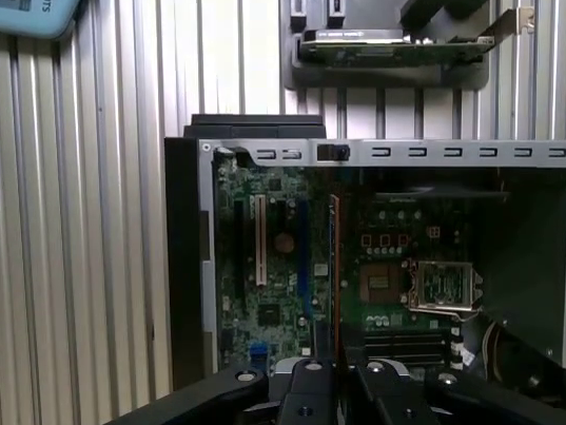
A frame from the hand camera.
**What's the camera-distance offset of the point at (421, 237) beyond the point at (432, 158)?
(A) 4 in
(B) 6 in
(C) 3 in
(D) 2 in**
(B) 6 in

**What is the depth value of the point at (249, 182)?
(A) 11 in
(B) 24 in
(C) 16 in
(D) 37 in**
(C) 16 in

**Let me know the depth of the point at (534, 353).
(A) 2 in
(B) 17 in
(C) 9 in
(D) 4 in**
(B) 17 in

